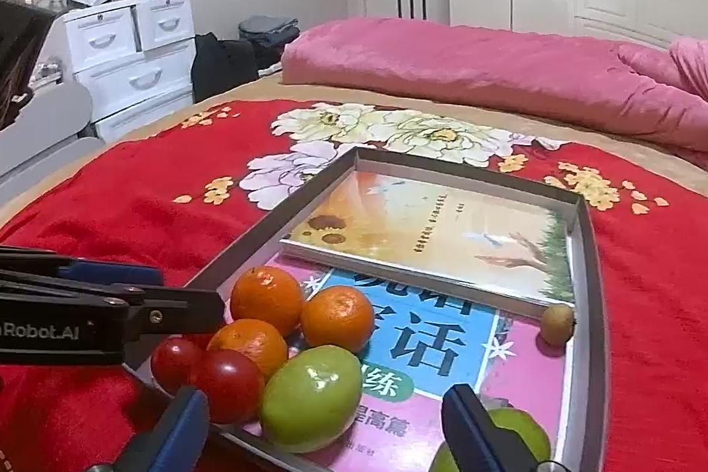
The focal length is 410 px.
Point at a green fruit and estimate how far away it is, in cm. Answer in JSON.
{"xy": [309, 399], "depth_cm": 15.8}
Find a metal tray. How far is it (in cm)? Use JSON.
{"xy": [589, 350], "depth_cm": 18.9}
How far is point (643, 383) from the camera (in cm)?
17.6
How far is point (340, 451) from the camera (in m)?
0.172
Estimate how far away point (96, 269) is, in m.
0.181
